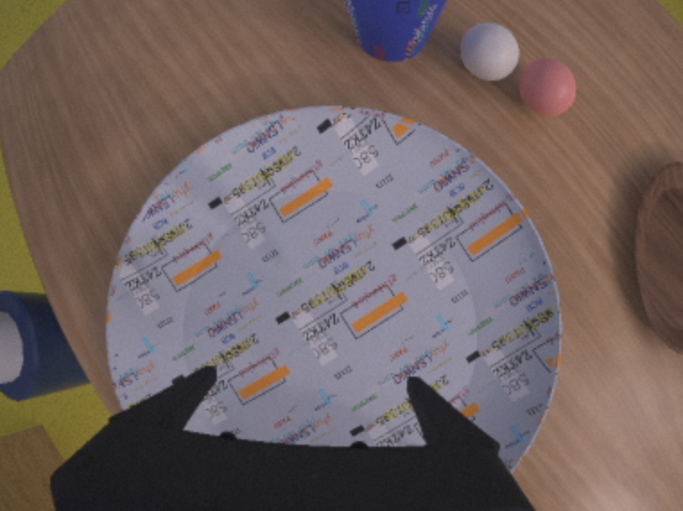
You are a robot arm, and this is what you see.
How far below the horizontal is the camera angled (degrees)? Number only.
83
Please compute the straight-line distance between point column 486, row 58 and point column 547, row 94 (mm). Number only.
44
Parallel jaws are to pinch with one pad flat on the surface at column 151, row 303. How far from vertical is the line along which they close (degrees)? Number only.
23
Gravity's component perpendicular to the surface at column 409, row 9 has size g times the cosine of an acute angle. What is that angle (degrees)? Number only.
83
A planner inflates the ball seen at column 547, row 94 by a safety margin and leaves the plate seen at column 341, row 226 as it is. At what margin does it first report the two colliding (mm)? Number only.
63
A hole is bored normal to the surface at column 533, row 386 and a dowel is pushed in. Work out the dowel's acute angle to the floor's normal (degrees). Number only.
33
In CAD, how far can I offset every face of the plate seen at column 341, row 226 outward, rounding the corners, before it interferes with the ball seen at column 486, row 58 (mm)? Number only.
60
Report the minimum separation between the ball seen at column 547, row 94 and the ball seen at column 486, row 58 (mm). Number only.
6
